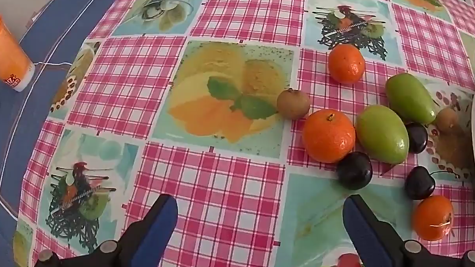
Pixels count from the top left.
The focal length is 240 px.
Prompt: Is the width of the kiwi seen at 293,103 above 1.1 cm?
Response: yes

Prompt: How much is the width of the orange seen at 328,135, in cm? Just the number.
Response: 3.9

Prompt: Determine the distance from the kiwi seen at 293,103 to the green mango seen at 409,98. [cm] Just the number.
Response: 10.4

Prompt: Report the depth value at the orange seen at 328,135. [cm] Just the number.
Response: 16.3

